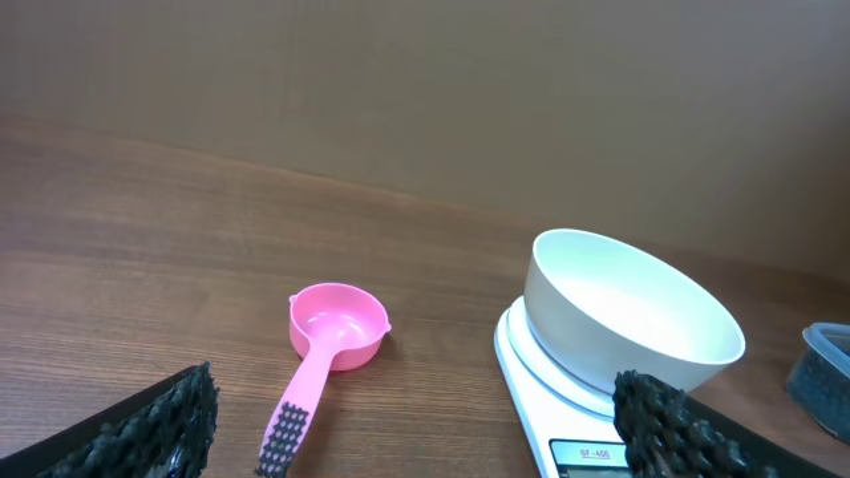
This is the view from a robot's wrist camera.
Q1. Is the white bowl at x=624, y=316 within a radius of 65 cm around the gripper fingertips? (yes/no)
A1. yes

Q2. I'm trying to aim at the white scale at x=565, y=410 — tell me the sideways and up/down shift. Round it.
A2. Move the gripper 10 cm right and 18 cm down.

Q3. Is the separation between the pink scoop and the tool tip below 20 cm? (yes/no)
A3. no

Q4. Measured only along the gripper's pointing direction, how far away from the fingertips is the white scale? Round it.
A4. 16 cm or so.

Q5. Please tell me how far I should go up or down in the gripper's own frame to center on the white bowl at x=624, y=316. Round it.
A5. The gripper's vertical error to the white bowl at x=624, y=316, expressed in its own frame, is 17 cm down.

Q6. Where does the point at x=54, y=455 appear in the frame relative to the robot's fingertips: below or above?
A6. The point at x=54, y=455 appears below the robot's fingertips in the frame.

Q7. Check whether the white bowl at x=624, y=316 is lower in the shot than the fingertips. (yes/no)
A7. No.

